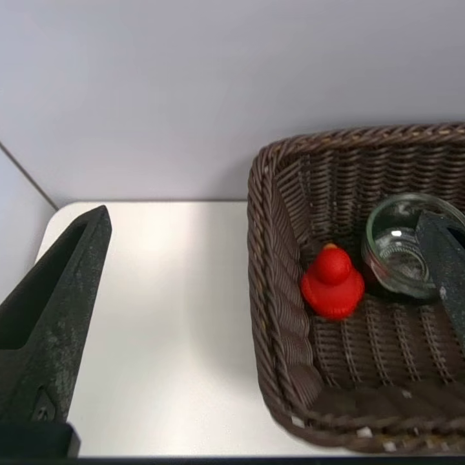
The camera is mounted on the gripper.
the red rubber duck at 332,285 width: 0.043 metres
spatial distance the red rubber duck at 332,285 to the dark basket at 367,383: 0.075 metres
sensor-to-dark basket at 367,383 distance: 0.300 metres
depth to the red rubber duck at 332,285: 0.304 metres
